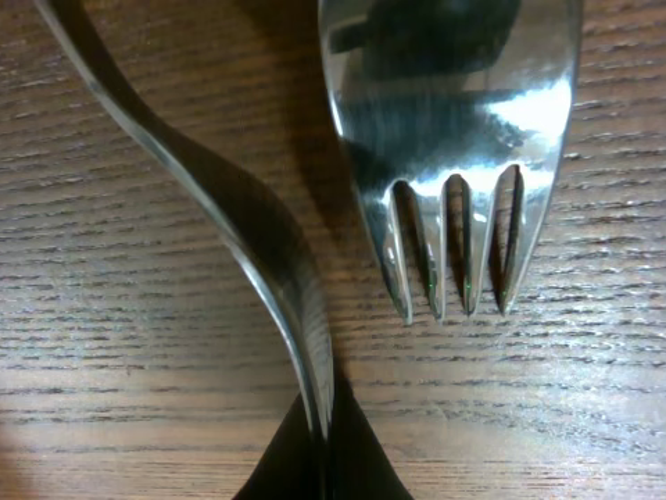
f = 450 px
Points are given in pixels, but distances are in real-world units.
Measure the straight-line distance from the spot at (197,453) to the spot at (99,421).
2.5 cm.
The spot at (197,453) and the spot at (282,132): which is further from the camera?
The spot at (197,453).
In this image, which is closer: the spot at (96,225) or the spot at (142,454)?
The spot at (96,225).
